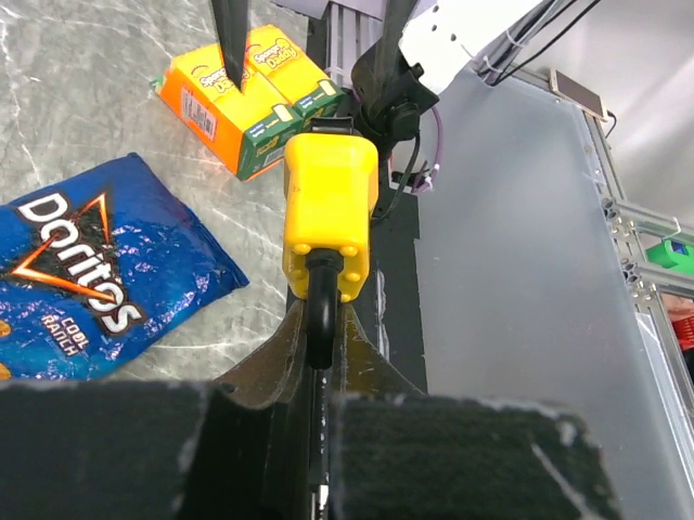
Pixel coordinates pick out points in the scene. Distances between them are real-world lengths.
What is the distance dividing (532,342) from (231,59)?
503 mm

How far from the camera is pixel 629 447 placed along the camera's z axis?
1.716 feet

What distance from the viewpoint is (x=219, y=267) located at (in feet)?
1.245

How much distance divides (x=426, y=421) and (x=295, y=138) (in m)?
0.101

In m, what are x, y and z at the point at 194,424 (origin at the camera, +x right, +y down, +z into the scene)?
(-0.012, 0.013, 0.034)

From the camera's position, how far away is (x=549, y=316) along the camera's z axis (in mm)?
563

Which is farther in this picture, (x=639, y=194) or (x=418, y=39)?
(x=639, y=194)

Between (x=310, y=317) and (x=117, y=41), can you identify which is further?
(x=117, y=41)

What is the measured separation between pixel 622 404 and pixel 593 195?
360 mm

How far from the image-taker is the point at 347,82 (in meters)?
0.605

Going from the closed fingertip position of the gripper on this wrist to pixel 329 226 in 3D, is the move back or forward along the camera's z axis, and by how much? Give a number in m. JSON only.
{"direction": "back", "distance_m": 0.039}

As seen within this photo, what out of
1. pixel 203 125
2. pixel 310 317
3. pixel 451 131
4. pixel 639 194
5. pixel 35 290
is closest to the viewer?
pixel 310 317

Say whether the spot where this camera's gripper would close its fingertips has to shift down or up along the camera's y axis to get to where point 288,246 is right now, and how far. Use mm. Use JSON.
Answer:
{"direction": "up", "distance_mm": 22}

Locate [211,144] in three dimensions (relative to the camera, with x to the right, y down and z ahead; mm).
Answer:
(-145, -128, 460)

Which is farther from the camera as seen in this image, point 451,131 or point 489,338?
point 451,131

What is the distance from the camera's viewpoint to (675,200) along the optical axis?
122.7cm

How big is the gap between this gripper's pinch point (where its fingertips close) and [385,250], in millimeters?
357

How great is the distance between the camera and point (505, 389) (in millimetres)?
487

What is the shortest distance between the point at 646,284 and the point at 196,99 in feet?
2.298

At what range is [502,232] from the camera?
0.598 m

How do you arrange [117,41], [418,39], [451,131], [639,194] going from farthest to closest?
[639,194] → [451,131] → [117,41] → [418,39]

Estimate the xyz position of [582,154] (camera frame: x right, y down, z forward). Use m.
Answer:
(0.438, -0.200, 0.777)

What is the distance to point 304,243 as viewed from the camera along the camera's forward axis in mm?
111

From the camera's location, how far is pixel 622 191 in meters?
0.779

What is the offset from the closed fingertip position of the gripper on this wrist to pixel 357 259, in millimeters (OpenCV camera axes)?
(9, -19, -32)

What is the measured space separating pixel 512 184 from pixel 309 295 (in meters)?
0.617

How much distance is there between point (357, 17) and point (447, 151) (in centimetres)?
27.2
